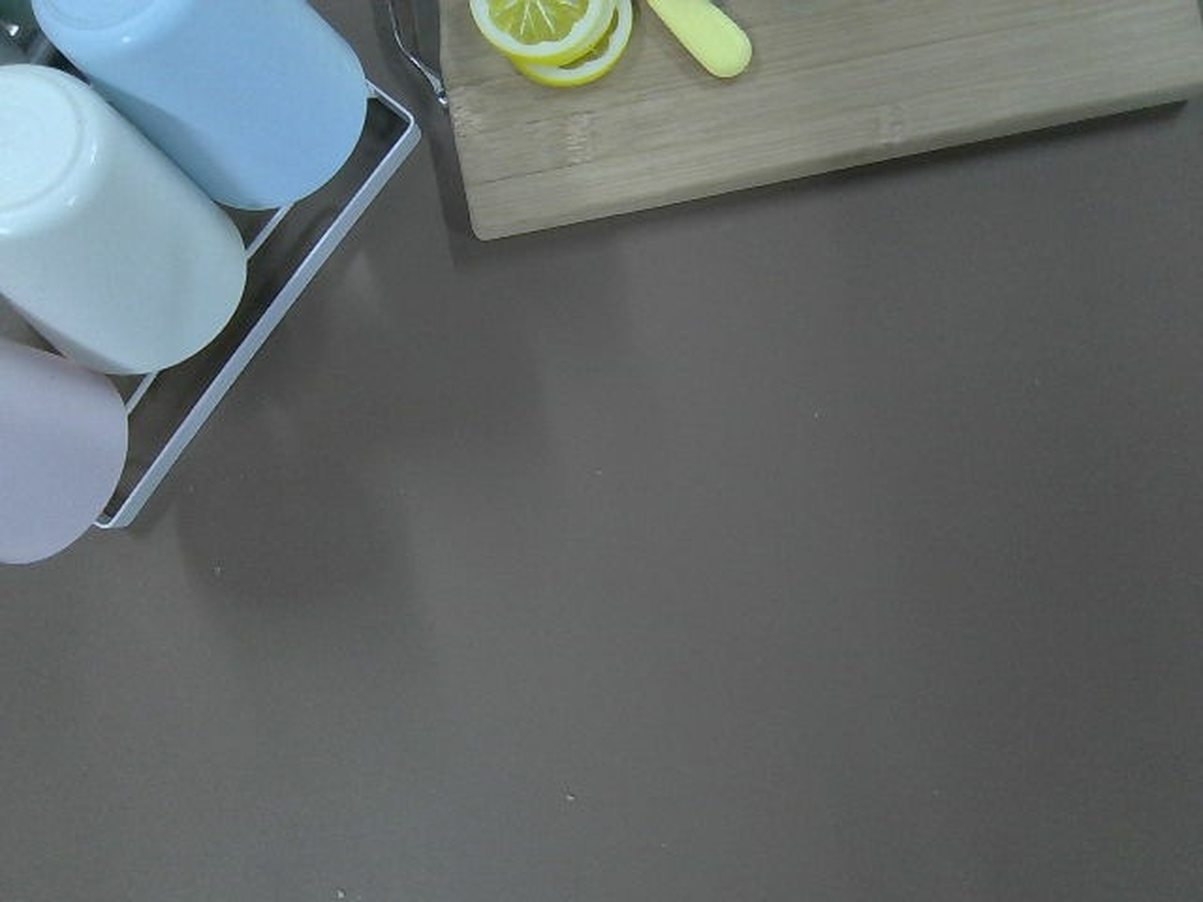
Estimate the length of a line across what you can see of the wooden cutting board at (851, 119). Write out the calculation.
Physical size ≈ 27.6 cm
Edges: (453, 119), (1079, 119)
Apparent size = 1079 − 453 = 626 px
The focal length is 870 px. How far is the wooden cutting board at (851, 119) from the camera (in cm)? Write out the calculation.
Distance = focal length × physical size / apparent size = 870 × 27.6 / 626 = 38.4 cm
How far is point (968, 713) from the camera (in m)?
0.38
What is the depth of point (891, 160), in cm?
39.5
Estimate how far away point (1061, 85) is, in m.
0.38
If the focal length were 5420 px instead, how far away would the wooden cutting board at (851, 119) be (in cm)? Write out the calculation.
Distance = focal length × physical size / apparent size = 5420 × 27.6 / 626 = 239.0 cm
